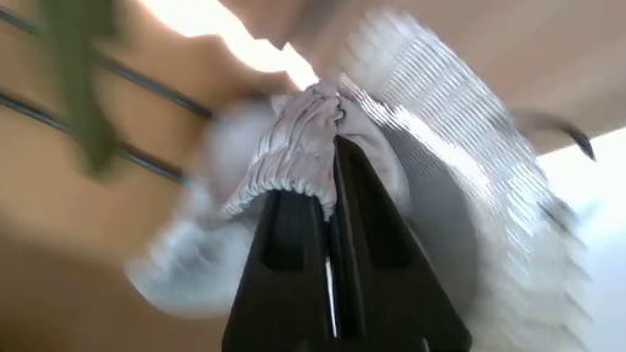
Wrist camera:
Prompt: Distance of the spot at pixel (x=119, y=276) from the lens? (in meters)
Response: ~0.693 m.

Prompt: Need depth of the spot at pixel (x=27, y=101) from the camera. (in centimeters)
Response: ~67.0 cm.

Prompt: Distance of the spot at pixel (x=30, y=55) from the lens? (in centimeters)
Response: ~68.8 cm.

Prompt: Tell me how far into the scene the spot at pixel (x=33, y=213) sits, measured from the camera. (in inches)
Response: ~25.5 in.

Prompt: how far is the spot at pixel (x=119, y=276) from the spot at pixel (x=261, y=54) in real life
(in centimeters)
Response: ~54.2 cm.

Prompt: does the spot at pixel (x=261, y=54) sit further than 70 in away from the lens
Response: No.

